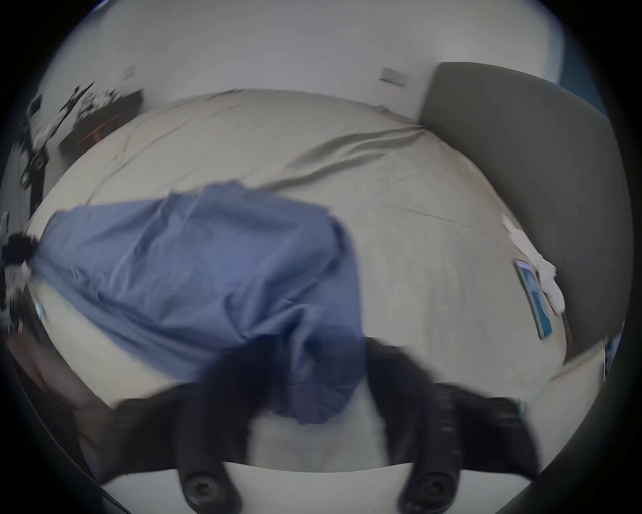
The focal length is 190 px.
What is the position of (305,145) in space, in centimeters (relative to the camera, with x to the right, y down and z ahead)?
(-3.0, -21.6, 32.3)

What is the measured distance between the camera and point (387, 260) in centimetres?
18.7

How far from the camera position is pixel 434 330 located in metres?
0.147

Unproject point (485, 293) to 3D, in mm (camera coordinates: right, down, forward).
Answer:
(209, 46, 180)

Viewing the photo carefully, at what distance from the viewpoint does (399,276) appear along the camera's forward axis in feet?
0.581

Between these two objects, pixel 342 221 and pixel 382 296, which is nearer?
pixel 382 296

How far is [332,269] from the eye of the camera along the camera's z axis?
0.735ft

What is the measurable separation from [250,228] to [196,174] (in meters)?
0.128

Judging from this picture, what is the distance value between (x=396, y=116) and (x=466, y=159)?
1.673 feet

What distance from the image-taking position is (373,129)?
1.600ft

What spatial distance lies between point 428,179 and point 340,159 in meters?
0.188

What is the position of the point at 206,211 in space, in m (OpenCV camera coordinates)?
(-0.171, -0.069, 0.247)

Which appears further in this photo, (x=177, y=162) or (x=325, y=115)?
(x=325, y=115)

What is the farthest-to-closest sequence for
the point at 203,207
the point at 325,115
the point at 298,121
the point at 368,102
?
1. the point at 368,102
2. the point at 325,115
3. the point at 298,121
4. the point at 203,207

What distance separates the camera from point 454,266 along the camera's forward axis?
0.198 meters

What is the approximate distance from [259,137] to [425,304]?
40.8 centimetres

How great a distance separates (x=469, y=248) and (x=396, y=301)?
173 mm

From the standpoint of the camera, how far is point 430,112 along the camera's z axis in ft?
2.504

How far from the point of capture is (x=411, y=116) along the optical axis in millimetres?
983

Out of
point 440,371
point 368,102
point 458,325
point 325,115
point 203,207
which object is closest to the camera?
point 440,371

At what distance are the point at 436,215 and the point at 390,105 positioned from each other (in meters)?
1.213

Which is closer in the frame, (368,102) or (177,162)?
(177,162)

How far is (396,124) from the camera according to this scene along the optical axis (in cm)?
62.9
